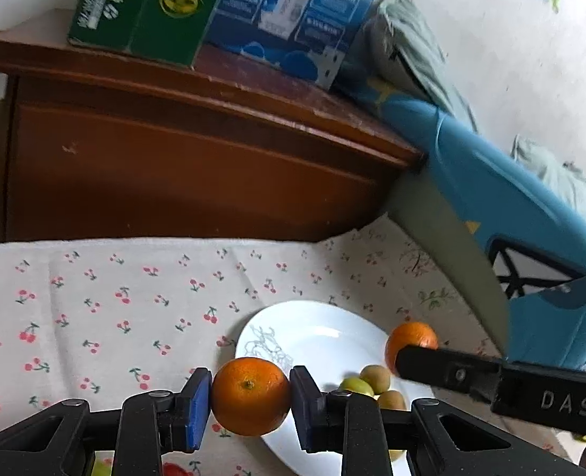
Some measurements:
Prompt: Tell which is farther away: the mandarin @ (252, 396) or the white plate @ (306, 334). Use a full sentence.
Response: Seen from the camera, of the mandarin @ (252, 396) and the white plate @ (306, 334) the further one is the white plate.

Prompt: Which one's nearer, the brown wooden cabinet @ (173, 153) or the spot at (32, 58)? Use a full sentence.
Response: Measured from the camera, the closer of the brown wooden cabinet @ (173, 153) and the spot at (32, 58) is the spot at (32, 58).

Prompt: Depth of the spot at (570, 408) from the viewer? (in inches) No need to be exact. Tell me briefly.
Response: The spot at (570, 408) is at a depth of 4 inches.

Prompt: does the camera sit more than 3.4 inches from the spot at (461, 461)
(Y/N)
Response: N.

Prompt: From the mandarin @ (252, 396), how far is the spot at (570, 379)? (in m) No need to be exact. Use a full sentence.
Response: The distance of the mandarin @ (252, 396) from the spot at (570, 379) is about 0.12 meters.

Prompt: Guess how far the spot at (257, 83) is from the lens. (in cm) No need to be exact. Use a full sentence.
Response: Seen from the camera, the spot at (257, 83) lies at a depth of 40 centimeters.

